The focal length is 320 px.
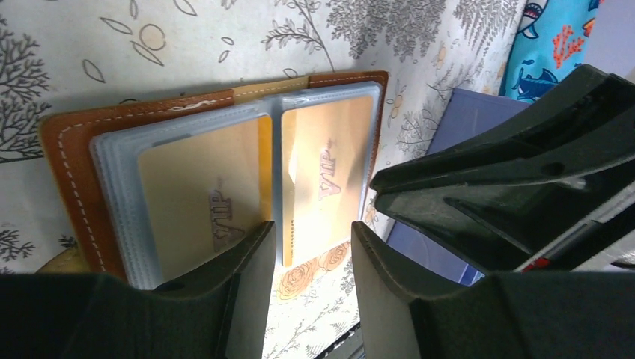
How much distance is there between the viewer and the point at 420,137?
272 millimetres

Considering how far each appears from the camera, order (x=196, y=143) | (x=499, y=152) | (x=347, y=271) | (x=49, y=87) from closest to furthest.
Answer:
(x=49, y=87) < (x=196, y=143) < (x=499, y=152) < (x=347, y=271)

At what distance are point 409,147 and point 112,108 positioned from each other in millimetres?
218

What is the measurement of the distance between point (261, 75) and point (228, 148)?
35 millimetres

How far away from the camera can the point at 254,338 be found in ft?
0.311

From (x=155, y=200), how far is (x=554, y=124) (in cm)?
17.8

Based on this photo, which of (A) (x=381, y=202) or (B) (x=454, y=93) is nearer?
(A) (x=381, y=202)

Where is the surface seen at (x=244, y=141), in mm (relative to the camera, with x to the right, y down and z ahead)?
(-28, -15, 120)

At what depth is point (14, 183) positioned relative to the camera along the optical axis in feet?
0.277

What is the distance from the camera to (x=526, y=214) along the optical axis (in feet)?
0.523

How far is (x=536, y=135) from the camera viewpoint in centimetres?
15.8

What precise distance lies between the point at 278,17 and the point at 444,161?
0.348 ft

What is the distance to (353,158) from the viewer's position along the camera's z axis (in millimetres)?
170

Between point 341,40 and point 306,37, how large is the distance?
24mm

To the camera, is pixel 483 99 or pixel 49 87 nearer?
pixel 49 87

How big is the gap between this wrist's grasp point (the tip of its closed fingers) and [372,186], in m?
0.046

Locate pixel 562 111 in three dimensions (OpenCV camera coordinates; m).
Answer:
(0.117, -0.034, 0.153)

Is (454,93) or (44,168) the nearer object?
(44,168)

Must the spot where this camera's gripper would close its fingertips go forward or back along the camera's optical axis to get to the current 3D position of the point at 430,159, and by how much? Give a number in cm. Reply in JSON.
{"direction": "forward", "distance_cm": 2.1}

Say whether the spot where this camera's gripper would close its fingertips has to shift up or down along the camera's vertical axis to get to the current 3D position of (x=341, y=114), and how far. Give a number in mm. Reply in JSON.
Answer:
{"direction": "up", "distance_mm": 51}

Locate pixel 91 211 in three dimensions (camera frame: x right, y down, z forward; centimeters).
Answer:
(-6.4, 0.8, 8.9)

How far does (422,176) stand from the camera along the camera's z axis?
0.545ft

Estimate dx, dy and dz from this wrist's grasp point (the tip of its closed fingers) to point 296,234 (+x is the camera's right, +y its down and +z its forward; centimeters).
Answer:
(-0.9, 0.7, 1.4)

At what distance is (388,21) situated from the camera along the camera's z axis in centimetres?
17.7

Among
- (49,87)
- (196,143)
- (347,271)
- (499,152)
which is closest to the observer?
(49,87)

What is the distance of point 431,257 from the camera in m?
0.283
